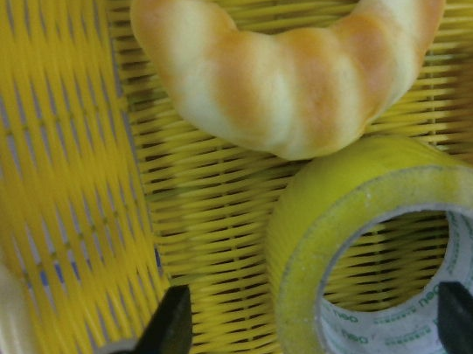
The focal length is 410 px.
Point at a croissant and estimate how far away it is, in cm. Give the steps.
Position in the image: (294, 93)
Edges: (149, 59), (424, 56)
Span in the image = √((424 − 149)² + (59 − 56)²) = 275 px
True span ≈ 10.1 cm
Distance from the camera = focal length × true span / span in the image = 410 × 10.1 / 275 = 15.1 cm
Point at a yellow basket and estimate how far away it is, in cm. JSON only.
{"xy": [109, 181], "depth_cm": 16.5}
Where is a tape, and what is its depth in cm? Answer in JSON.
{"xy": [383, 178], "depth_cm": 14.3}
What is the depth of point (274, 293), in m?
0.16
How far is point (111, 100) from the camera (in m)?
0.17
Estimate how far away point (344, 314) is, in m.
0.20
